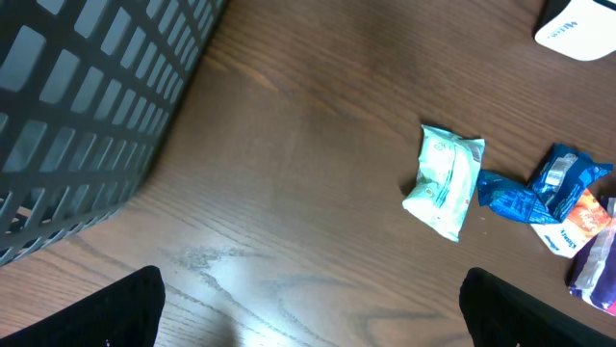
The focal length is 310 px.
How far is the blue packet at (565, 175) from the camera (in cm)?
37.2
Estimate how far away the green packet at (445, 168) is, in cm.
37.2
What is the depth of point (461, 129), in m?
0.384
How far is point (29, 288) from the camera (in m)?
0.341
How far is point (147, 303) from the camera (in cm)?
9.3
